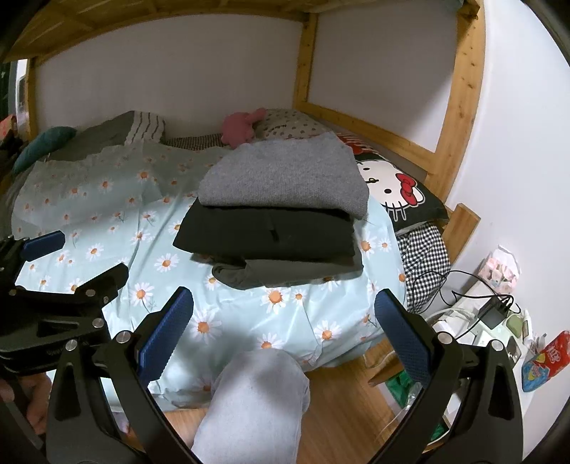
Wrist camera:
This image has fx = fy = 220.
<question>If I'm looking through this camera, how far away is point 159,85?
(1) 21.2 inches
(2) 37.0 inches
(3) 64.5 inches</question>
<answer>(2) 37.0 inches</answer>
<question>the depth at point 166,221?
(1) 236.3 inches
(2) 51.6 inches
(3) 24.1 inches
(4) 110.5 inches</question>
<answer>(3) 24.1 inches</answer>
<question>does the camera sit more than 40 inches from point 266,297
(1) Yes
(2) No</question>
<answer>(2) No</answer>
<question>What distance separates point 131,239 from the camera?
(1) 46.9 inches
(2) 21.5 inches
(3) 102.5 inches</question>
<answer>(2) 21.5 inches</answer>
<question>Compare the depth of point 332,302 and point 297,58; which is closer to the camera?
(1) point 297,58
(2) point 332,302</question>
<answer>(2) point 332,302</answer>
<question>From this vantage point, how far off is point 139,282?
(1) 17.5 inches
(2) 11.7 inches</question>
<answer>(1) 17.5 inches</answer>
<question>How long would a straight line from point 266,297 to point 131,239 be?
(1) 37.7 inches
(2) 17.2 inches</question>
<answer>(2) 17.2 inches</answer>
<question>Distance of point 159,85 relative to point 166,221?
(1) 9.4 inches
(2) 39.1 inches
(3) 19.1 inches</question>
<answer>(2) 39.1 inches</answer>
